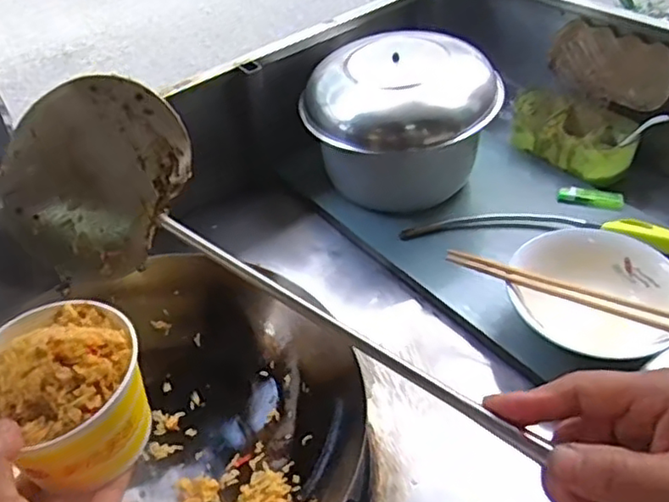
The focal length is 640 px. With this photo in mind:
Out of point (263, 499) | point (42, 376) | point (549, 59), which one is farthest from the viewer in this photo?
point (549, 59)

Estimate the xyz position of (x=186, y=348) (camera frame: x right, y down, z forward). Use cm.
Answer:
(-15.6, 10.3, 65.9)

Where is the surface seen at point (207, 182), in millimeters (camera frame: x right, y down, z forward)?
(-170, -91, 839)

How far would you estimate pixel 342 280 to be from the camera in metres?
0.771

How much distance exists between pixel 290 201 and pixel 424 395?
339 mm

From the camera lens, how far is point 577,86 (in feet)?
2.814

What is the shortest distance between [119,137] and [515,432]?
0.291 m

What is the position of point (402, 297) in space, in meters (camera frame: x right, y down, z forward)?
(0.079, 0.054, 0.751)

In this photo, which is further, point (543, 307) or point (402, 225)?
point (402, 225)

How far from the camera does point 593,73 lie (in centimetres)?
83.3

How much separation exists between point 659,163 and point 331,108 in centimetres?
44.8

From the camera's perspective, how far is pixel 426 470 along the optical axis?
0.595m

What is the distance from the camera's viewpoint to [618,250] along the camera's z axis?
69.8 cm

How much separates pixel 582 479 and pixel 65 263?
323 mm

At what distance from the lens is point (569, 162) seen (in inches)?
32.91

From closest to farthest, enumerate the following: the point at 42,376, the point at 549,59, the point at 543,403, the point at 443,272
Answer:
the point at 543,403, the point at 42,376, the point at 443,272, the point at 549,59

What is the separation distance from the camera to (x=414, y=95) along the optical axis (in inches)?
30.56

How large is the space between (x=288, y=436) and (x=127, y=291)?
227 mm

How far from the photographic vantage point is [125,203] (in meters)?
0.417

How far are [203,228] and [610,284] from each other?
0.494 metres

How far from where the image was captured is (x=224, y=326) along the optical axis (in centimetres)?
66.3

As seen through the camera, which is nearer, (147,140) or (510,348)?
(147,140)

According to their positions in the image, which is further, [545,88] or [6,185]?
[545,88]
